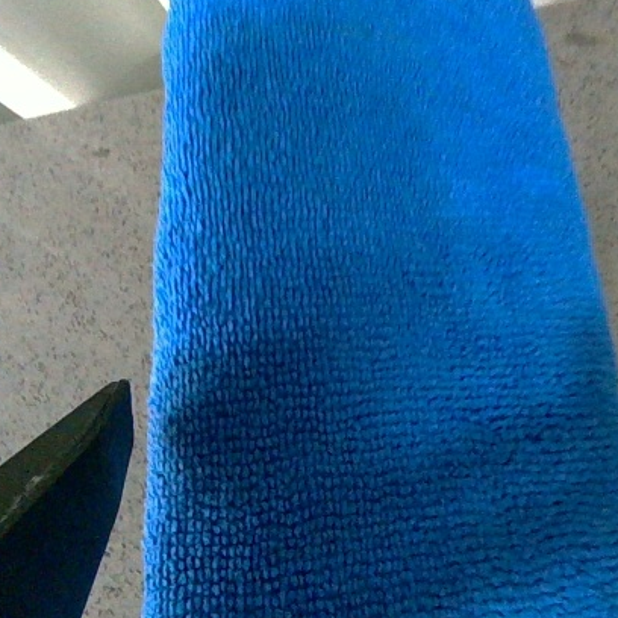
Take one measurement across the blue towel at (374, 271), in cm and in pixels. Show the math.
Actual span ≈ 9.6 cm
Edge pixels: (155, 271), (597, 271)
Apparent span = 597 - 155 = 442 px
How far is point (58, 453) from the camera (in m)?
0.08
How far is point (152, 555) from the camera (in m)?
0.10
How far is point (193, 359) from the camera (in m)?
0.11
